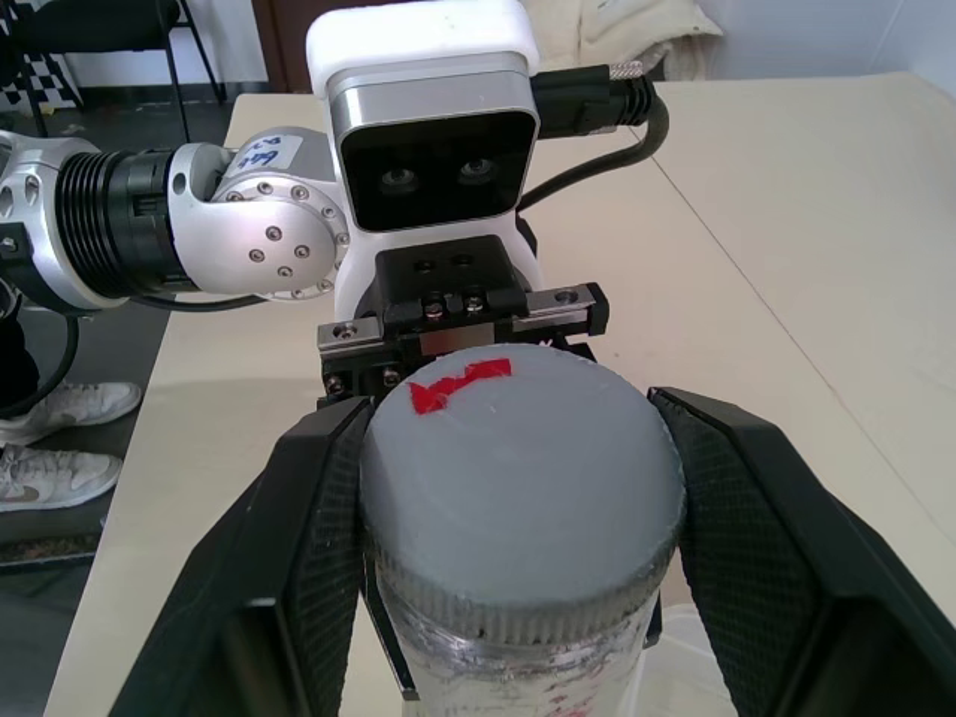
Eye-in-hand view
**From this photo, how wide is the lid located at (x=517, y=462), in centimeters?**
4.6 centimeters

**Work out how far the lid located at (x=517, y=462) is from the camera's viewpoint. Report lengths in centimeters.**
8.3 centimeters

